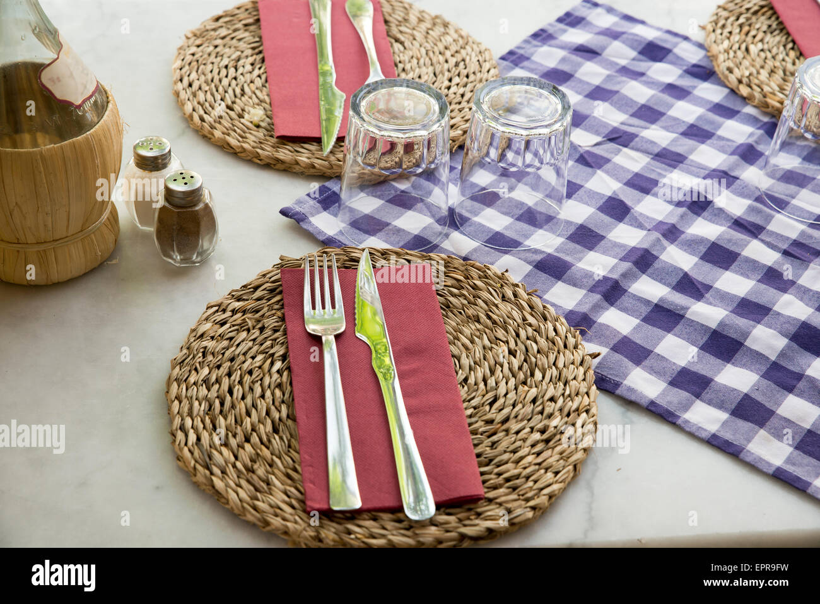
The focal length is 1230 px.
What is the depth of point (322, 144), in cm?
109.6
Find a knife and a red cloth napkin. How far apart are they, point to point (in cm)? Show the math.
Knife: at (393, 395), depth ≈ 87.8 cm
Red cloth napkin: at (368, 397), depth ≈ 87.8 cm
Offset across the image ≈ 1.8 cm
Depth offset = 87.8 − 87.8 = 0.0 cm
Total distance = √(offset across the image² + depth offset²) = √(1.8² + 0.0²) = 1.8 cm
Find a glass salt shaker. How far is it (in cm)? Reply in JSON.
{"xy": [185, 220], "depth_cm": 96.3}
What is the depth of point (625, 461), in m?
0.886
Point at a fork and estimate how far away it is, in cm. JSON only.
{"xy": [333, 384], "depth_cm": 87.7}
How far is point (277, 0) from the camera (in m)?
1.245
